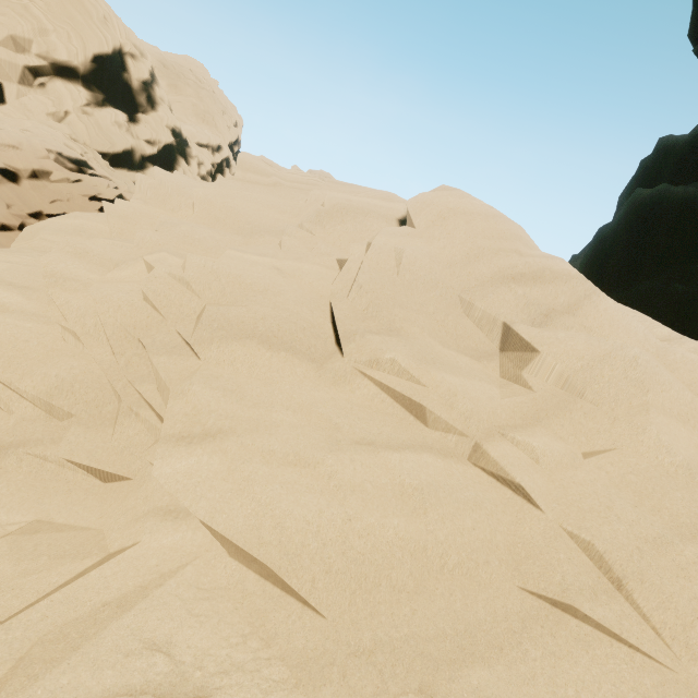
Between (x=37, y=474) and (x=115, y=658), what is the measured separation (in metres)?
2.18

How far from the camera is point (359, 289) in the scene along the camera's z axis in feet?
12.2

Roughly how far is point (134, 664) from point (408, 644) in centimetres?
143

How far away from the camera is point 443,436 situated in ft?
10.1

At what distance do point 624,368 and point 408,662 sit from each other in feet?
9.70

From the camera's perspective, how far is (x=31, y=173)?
1662 centimetres

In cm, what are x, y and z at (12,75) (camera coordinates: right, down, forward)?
(-1881, -1528, 1952)

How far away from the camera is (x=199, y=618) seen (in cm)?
198

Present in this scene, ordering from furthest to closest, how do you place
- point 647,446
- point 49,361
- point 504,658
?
point 49,361
point 647,446
point 504,658

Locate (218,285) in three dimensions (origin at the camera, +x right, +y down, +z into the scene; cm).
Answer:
(-130, -63, 347)

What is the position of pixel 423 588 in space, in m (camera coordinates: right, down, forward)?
(0.48, 1.54, 2.24)

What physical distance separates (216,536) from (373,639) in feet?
3.59

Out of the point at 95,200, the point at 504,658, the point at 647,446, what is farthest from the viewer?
the point at 95,200

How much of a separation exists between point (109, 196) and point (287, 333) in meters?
22.0

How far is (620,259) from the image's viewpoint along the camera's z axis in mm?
11547

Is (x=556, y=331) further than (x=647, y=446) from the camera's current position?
Yes

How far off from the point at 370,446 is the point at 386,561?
2.50 ft

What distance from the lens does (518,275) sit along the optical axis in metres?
4.13

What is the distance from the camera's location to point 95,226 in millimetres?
6023

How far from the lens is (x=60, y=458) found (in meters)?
3.09

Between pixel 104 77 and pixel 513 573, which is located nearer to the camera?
pixel 513 573

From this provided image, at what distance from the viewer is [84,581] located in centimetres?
206

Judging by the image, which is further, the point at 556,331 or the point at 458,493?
the point at 556,331
